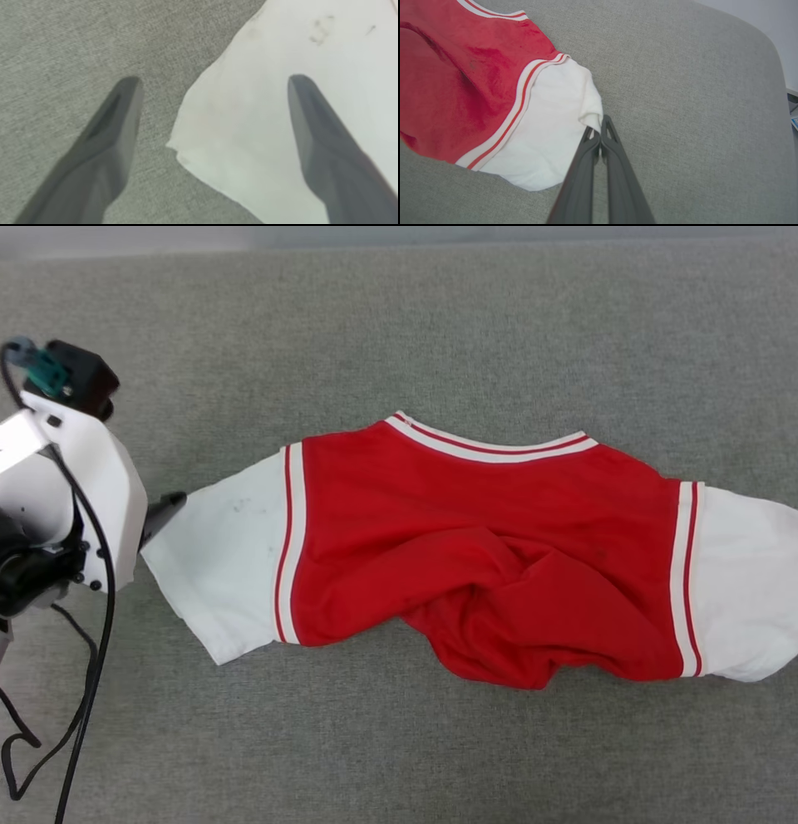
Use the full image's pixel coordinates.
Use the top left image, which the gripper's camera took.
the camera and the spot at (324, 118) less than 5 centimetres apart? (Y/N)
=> N
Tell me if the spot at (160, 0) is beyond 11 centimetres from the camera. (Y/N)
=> Y
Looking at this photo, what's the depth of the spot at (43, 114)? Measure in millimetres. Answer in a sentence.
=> The camera is separated from the spot at (43, 114) by 165 millimetres.
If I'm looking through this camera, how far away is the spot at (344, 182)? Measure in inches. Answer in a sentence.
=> Measured from the camera, the spot at (344, 182) is 2.9 inches away.
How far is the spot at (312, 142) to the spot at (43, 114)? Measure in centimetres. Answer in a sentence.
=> A string stretched from the spot at (312, 142) to the spot at (43, 114) would measure 12.3 centimetres.
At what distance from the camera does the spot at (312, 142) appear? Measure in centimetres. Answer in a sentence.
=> The spot at (312, 142) sits 8.4 centimetres from the camera.
